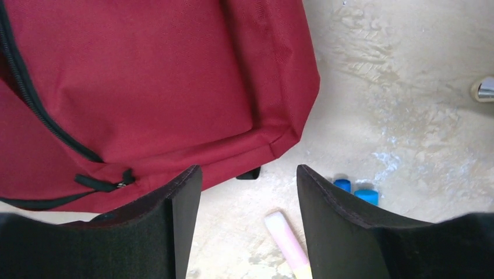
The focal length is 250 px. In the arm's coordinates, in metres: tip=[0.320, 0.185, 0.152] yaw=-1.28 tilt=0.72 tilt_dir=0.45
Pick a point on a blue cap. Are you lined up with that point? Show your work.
Blue cap: pixel (367, 193)
Where the gripper would land if lowered straight down: (261, 146)
Gap right in the picture ≈ 0.113 m
Gap up in the picture ≈ -0.063 m
Picture right, in the arm's axes = (cos(yaw), sin(yaw)) = (cos(-1.28), sin(-1.28)) = (0.287, -0.958)
Picture up, in the arm's axes = (-sin(yaw), cos(yaw)) = (0.958, 0.287)
Move = gap right × picture right + gap up × picture up = 0.113 × (0.287, -0.958) + (-0.063) × (0.958, 0.287) = (-0.028, -0.126) m
Target = tip + move = (0.320, 0.185) + (-0.028, -0.126) = (0.292, 0.059) m
Length of the move = √((-0.028)² + (-0.126)²) = 0.129 m
Lined up (within 0.02 m)? 0.129 ≥ 0.02, so no
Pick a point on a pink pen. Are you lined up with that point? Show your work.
Pink pen: pixel (277, 224)
Where the gripper would land if lowered straight down: (261, 146)
Gap right in the picture ≈ 0.013 m
Gap up in the picture ≈ -0.110 m
Picture right, in the arm's axes = (cos(yaw), sin(yaw)) = (cos(-1.28), sin(-1.28)) = (0.287, -0.958)
Picture up, in the arm's axes = (-sin(yaw), cos(yaw)) = (0.958, 0.287)
Move = gap right × picture right + gap up × picture up = 0.013 × (0.287, -0.958) + (-0.110) × (0.958, 0.287) = (-0.102, -0.044) m
Target = tip + move = (0.320, 0.185) + (-0.102, -0.044) = (0.218, 0.141) m
Length of the move = √((-0.102)² + (-0.044)²) = 0.111 m
Lined up (within 0.02 m)? 0.111 ≥ 0.02, so no
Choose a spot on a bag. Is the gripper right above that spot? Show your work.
Bag: pixel (163, 86)
Where the gripper would land if lowered straight down: (261, 146)
Gap right in the picture ≈ -0.068 m
Gap up in the picture ≈ 0.049 m
Picture right, in the arm's axes = (cos(yaw), sin(yaw)) = (cos(-1.28), sin(-1.28)) = (0.287, -0.958)
Picture up, in the arm's axes = (-sin(yaw), cos(yaw)) = (0.958, 0.287)
Move = gap right × picture right + gap up × picture up = -0.068 × (0.287, -0.958) + 0.049 × (0.958, 0.287) = (0.027, 0.079) m
Target = tip + move = (0.320, 0.185) + (0.027, 0.079) = (0.347, 0.264) m
Length of the move = √(0.027² + 0.079²) = 0.083 m
Lined up (within 0.02 m)? 0.083 ≥ 0.02, so no
